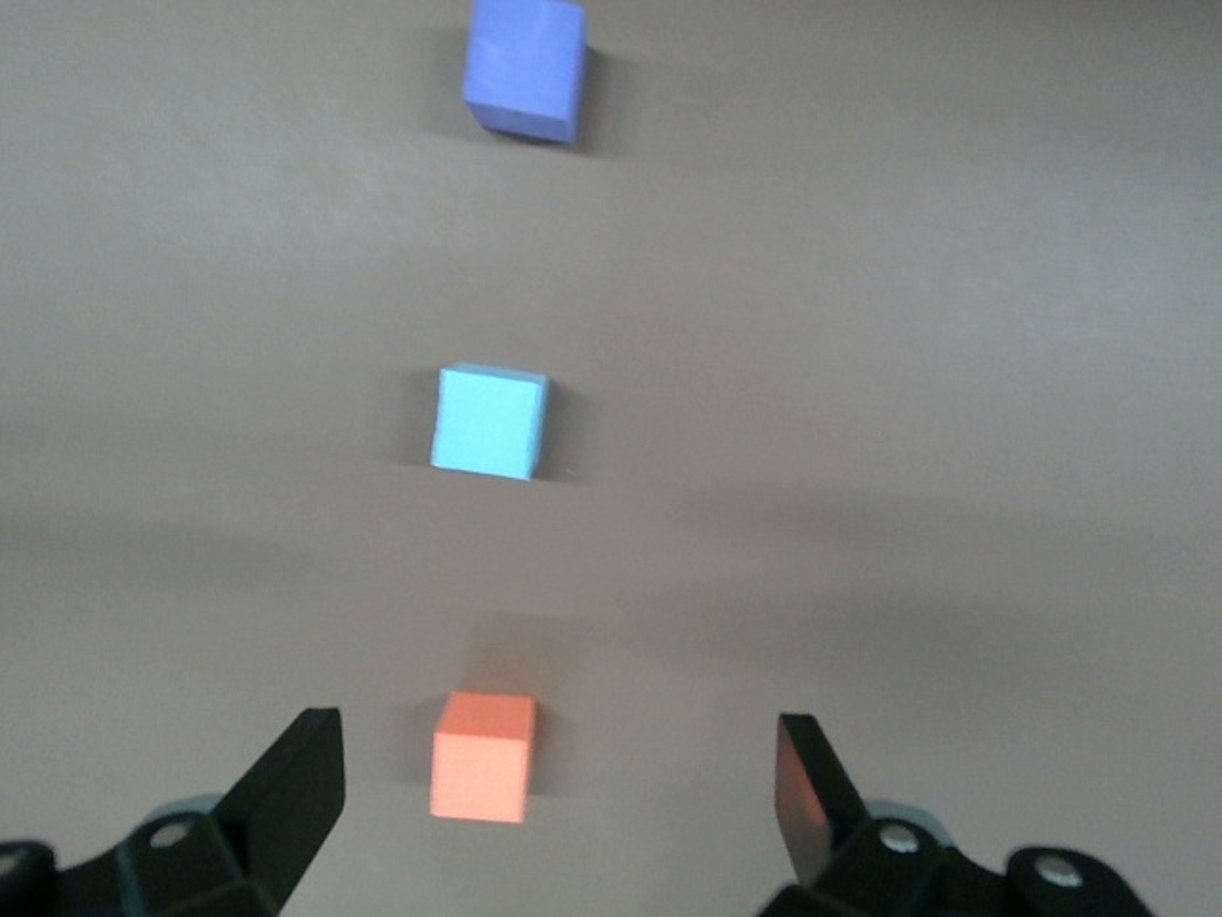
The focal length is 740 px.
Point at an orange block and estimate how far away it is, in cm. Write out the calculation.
Location: (482, 755)
Edge pixels: (477, 821), (487, 693)
Size in pixels = √((487 - 477)² + (821 - 693)²) = 128 px
Actual size ≈ 8.5 cm
Depth = focal length × actual size / size in pixels = 740 × 8.5 / 128 = 49.1 cm
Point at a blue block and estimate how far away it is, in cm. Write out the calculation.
Location: (489, 421)
Edge pixels: (484, 474), (495, 368)
Size in pixels = √((495 - 484)² + (474 - 368)²) = 107 px
Actual size ≈ 6.6 cm
Depth = focal length × actual size / size in pixels = 740 × 6.6 / 107 = 45.6 cm
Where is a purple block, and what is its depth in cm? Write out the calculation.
Location: (524, 67)
Edge pixels: (467, 62), (582, 74)
Size in pixels = √((582 - 467)² + (74 - 62)²) = 116 px
Actual size ≈ 6.5 cm
Depth = focal length × actual size / size in pixels = 740 × 6.5 / 116 = 41.5 cm
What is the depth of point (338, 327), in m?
0.496
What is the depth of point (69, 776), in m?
0.555
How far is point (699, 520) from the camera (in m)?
0.527
